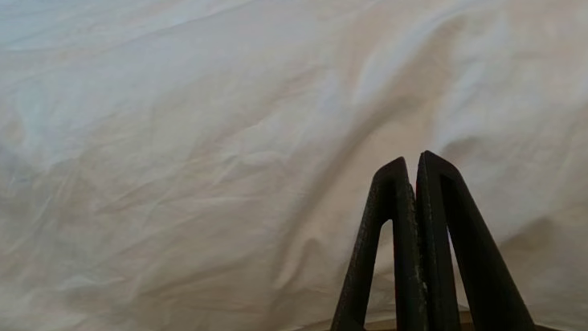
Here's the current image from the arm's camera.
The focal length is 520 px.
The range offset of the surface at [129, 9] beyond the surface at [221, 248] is 11 cm.
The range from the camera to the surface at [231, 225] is 39 cm.
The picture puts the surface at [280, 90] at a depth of 39 cm.
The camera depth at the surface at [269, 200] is 38 cm.
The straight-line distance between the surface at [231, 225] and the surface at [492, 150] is 19 cm.
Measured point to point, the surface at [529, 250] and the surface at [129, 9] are 40 cm apart.
